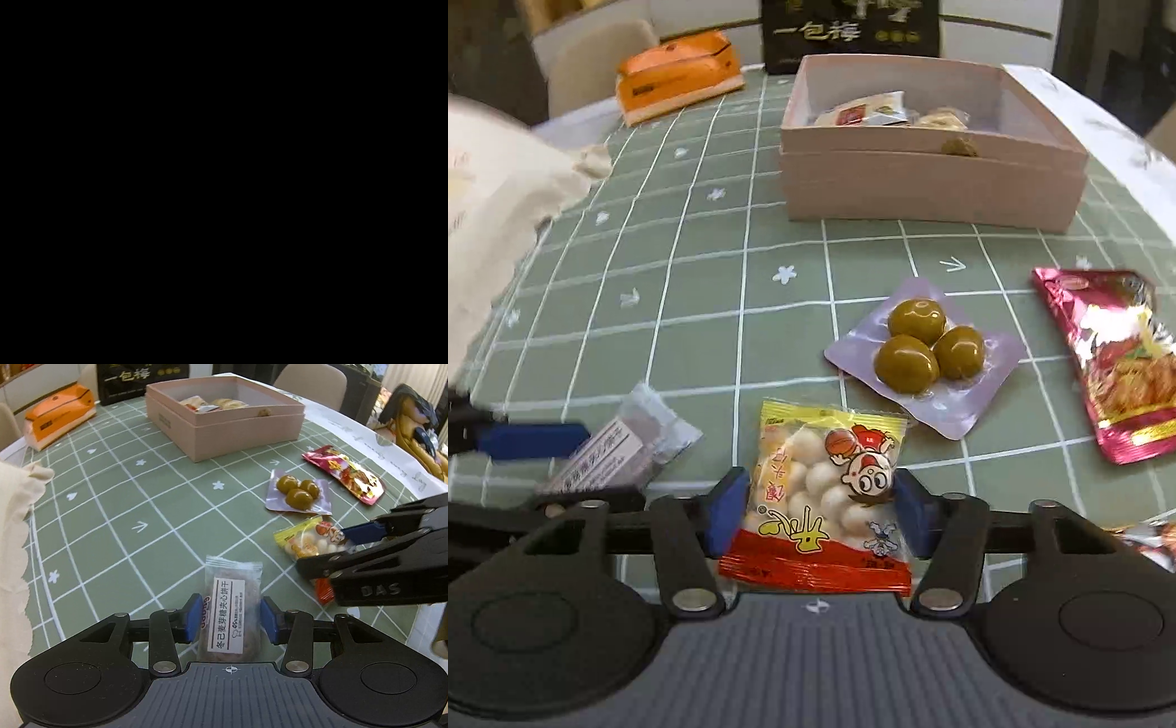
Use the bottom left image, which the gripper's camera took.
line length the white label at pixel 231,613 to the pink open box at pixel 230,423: 22.1 centimeters
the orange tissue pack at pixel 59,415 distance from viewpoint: 28.2 centimeters
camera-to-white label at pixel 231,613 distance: 14.0 centimeters
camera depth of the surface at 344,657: 5.9 centimeters
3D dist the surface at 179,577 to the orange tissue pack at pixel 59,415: 39.9 centimeters
